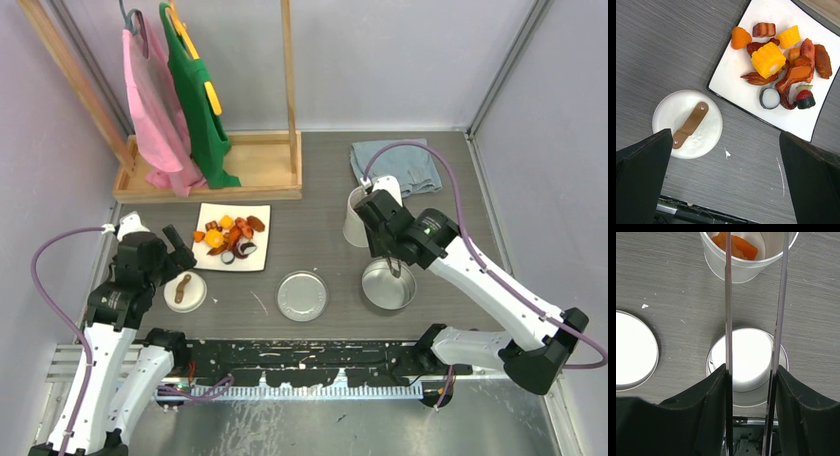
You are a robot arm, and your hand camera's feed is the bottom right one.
How far forward, along the gripper's axis, is the white tub located at <747, 262> from the tips of the jaws?
=> Approximately 98 millimetres
How far forward, along the gripper's axis, is the steel tin located at <745, 372> from the tips of the jaws?
=> Approximately 110 millimetres
How much lateral travel brings the tool tip in line with the steel tin located at <745, 372>?
=> Left 15 millimetres
Is the gripper lined up with the white tub located at <747, 262> to within 20 millimetres? (yes/no)
=> No
